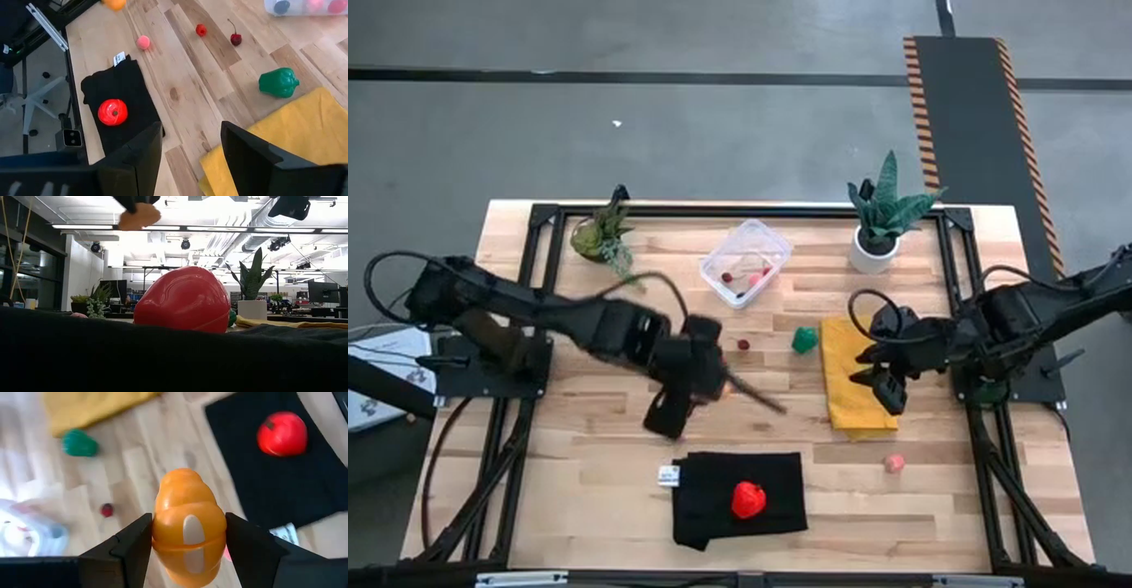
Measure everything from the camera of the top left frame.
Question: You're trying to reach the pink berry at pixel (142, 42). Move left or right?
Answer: left

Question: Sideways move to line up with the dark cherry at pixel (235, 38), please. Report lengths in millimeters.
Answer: 104 mm to the right

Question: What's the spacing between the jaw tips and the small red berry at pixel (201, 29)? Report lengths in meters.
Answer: 0.325 m

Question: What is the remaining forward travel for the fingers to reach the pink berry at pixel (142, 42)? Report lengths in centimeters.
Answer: 34.9 cm

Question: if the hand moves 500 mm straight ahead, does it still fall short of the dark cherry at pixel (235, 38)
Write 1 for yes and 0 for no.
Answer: 0

